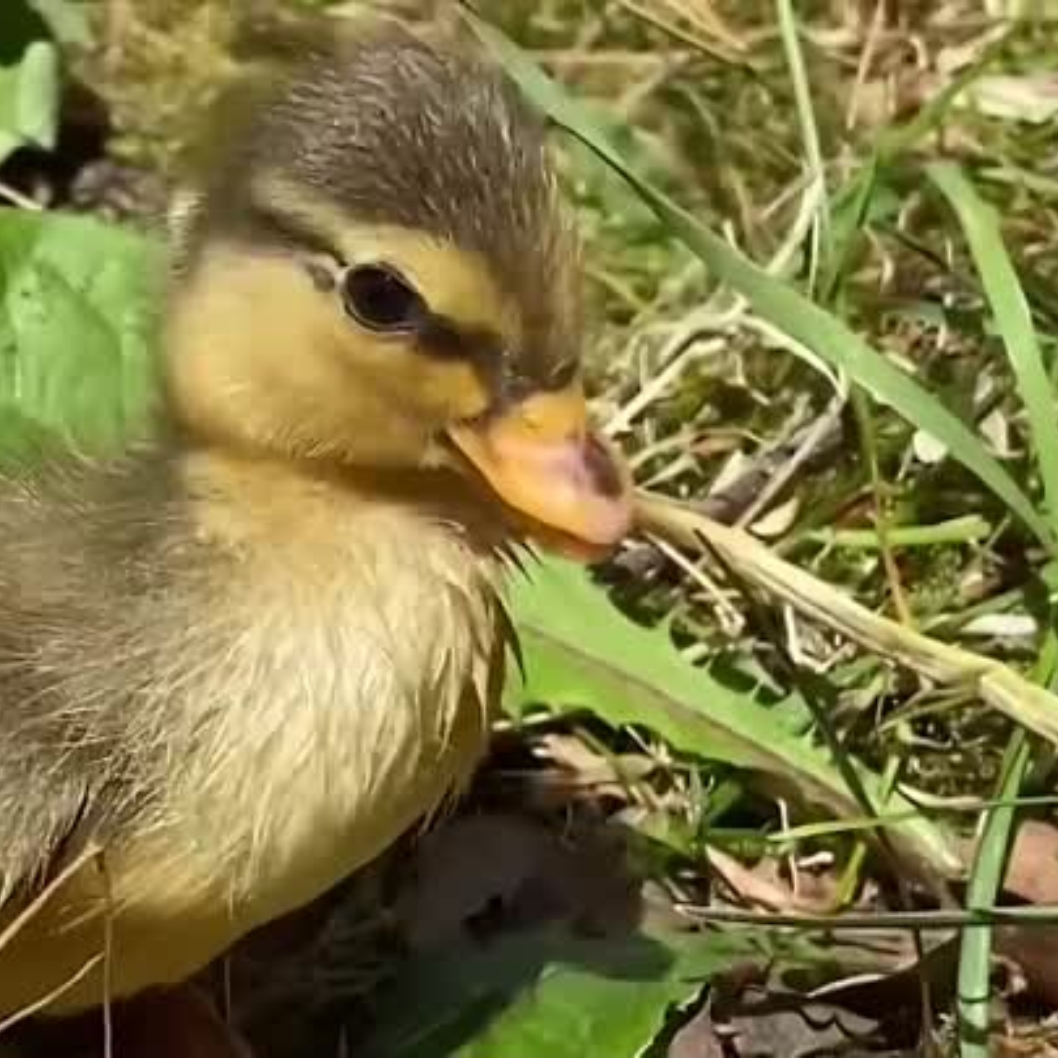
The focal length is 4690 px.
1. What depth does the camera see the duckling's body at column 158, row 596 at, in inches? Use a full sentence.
Along the camera's viewing axis, the duckling's body at column 158, row 596 is 16.3in out.
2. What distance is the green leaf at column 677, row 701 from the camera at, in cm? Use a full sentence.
The green leaf at column 677, row 701 lies at roughly 47.8cm from the camera.
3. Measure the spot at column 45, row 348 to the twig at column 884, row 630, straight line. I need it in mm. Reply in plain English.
Straight-line distance, the spot at column 45, row 348 to the twig at column 884, row 630: 92mm.
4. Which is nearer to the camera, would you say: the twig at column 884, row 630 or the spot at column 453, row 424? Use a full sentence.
Comparing the twig at column 884, row 630 with the spot at column 453, row 424, the nearer to the camera is the spot at column 453, row 424.
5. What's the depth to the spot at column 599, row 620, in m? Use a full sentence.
Along the camera's viewing axis, the spot at column 599, row 620 is 0.488m out.
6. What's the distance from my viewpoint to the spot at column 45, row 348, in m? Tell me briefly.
The depth of the spot at column 45, row 348 is 0.492m.
